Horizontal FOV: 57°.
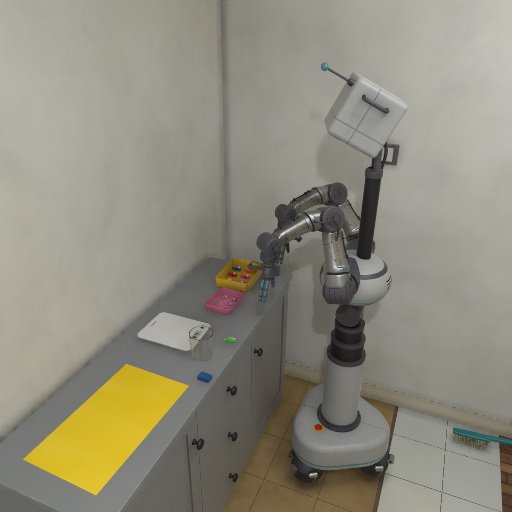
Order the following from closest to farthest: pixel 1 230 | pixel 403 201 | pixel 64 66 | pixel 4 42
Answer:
pixel 4 42
pixel 1 230
pixel 64 66
pixel 403 201

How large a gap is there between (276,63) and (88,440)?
1565 mm

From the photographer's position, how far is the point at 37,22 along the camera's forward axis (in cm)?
115.7

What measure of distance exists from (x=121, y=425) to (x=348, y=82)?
1173 millimetres

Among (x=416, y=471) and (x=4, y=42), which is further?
(x=416, y=471)

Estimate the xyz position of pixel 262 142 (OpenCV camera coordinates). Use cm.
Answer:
(2.9, -51.3, 213.7)

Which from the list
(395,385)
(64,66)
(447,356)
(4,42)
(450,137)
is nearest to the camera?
(4,42)

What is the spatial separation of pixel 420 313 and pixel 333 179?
74.1cm

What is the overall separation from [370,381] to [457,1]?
174.1 cm

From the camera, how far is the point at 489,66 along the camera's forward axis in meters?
1.680

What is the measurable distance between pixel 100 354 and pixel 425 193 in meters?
1.405

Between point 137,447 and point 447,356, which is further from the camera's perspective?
point 447,356

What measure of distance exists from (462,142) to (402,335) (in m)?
0.939

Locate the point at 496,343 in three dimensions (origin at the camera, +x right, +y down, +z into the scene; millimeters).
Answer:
(1068, 389, 2101)

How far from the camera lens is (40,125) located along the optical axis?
1.222m

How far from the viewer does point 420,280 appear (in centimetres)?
211.7

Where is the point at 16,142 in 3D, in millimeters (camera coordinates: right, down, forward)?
(-590, -279, 1164)

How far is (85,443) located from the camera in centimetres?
127.7

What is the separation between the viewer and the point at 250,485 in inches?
79.72

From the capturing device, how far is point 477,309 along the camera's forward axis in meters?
2.070

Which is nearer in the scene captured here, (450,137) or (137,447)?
(137,447)

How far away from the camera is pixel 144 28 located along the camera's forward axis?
1534 millimetres

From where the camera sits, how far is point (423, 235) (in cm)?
202.7
